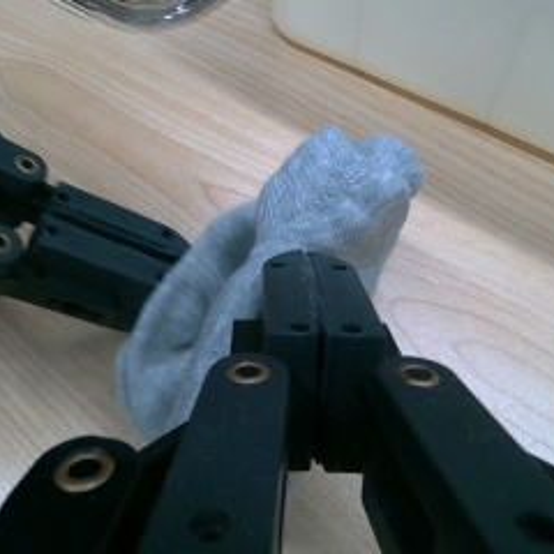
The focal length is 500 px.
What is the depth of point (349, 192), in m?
0.092
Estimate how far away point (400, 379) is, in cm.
6.7
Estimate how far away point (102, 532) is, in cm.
4.7
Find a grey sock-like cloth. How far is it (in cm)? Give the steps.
Pixel: (328, 208)
Edges: (123, 401), (409, 153)
Size in pixels = sqrt((409 - 123)^2 + (401 - 153)^2) = 379 px
Real size: about 7.3 cm
Depth = focal length * real size / size in pixels = 500 * 7.3 / 379 = 9.6 cm
